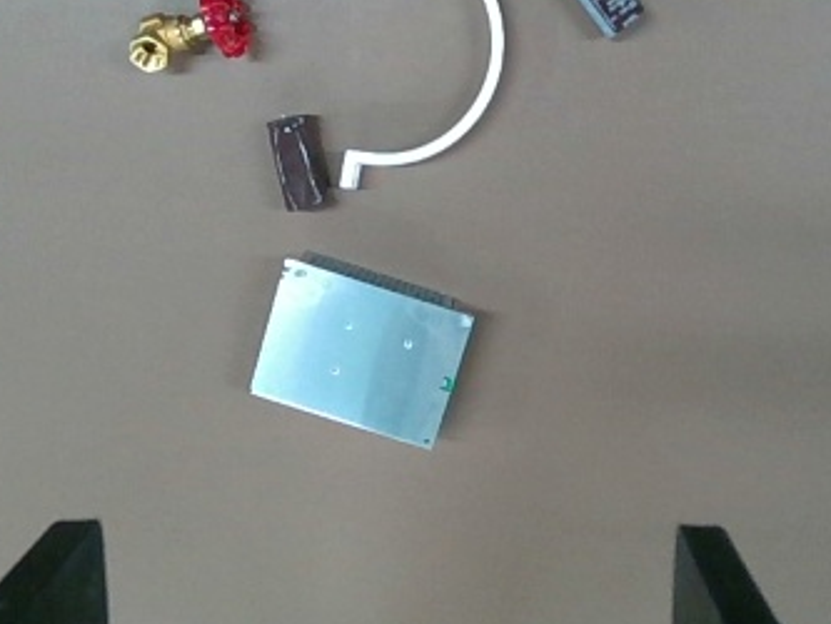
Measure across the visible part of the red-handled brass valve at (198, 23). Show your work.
Actual size ≈ 7.3 cm
Endpoints: (138, 35), (249, 14)
Size in pixels = √((249 - 138)² + (35 - 14)²) = 113 px
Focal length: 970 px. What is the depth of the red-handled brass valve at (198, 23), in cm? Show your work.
Distance from the camera = focal length · actual size / size in pixels = 970 · 7.3 / 113 = 62.7 cm
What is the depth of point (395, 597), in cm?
71.2
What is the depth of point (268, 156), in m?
0.67
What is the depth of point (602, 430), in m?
0.68
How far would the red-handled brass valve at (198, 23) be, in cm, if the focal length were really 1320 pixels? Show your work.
Distance from the camera = focal length · actual size / size in pixels = 1320 · 7.3 / 113 = 85.3 cm
